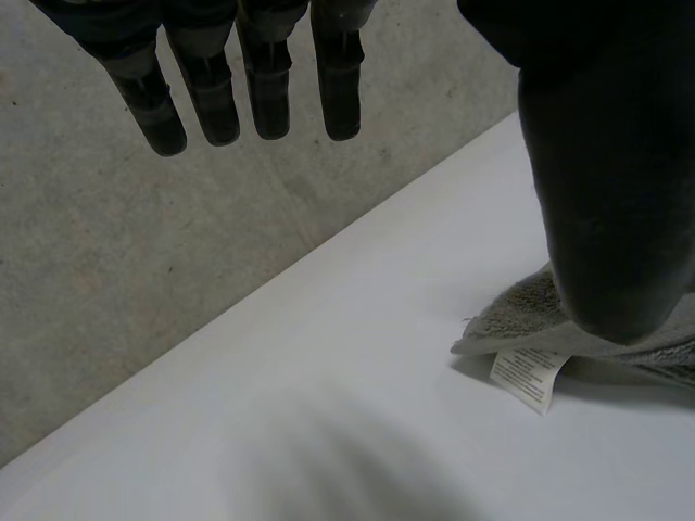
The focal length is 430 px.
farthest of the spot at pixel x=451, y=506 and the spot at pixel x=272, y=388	The spot at pixel x=272, y=388
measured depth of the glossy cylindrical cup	No glossy cylindrical cup in this image
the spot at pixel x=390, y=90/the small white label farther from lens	The spot at pixel x=390, y=90
